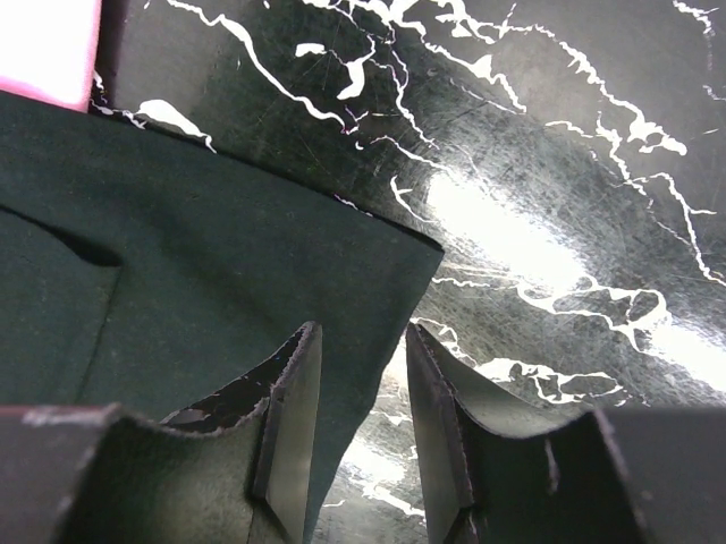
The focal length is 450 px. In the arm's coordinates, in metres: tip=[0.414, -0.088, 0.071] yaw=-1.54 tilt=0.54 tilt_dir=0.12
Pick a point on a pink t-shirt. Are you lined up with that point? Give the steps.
Pink t-shirt: at (49, 36)
Spot straight below the gripper: (370, 276)
Gap right in the picture ≈ -0.117 m
Gap up in the picture ≈ 0.099 m
Picture right, in the arm's axes = (cos(yaw), sin(yaw)) = (cos(-1.54), sin(-1.54)) = (0.031, -1.000)
Picture up, in the arm's axes = (-sin(yaw), cos(yaw)) = (1.000, 0.031)
Move = gap right · picture right + gap up · picture up = -0.117 · (0.031, -1.000) + 0.099 · (1.000, 0.031) = (0.095, 0.120) m
Goal = tip + move = (0.414, -0.088) + (0.095, 0.120) = (0.509, 0.032) m
Length of the move = √(0.095² + 0.120²) = 0.153 m
Lined up (within 0.02 m)? 0.153 ≥ 0.02, so no
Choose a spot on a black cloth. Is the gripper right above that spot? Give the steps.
Black cloth: at (175, 261)
Spot straight below the gripper: (370, 276)
Gap right in the picture ≈ -0.091 m
Gap up in the picture ≈ 0.008 m
Picture right, in the arm's axes = (cos(yaw), sin(yaw)) = (cos(-1.54), sin(-1.54)) = (0.031, -1.000)
Picture up, in the arm's axes = (-sin(yaw), cos(yaw)) = (1.000, 0.031)
Move = gap right · picture right + gap up · picture up = -0.091 · (0.031, -1.000) + 0.008 · (1.000, 0.031) = (0.005, 0.091) m
Goal = tip + move = (0.414, -0.088) + (0.005, 0.091) = (0.419, 0.003) m
Length of the move = √(0.005² + 0.091²) = 0.091 m
Lined up (within 0.02 m)? 0.091 ≥ 0.02, so no
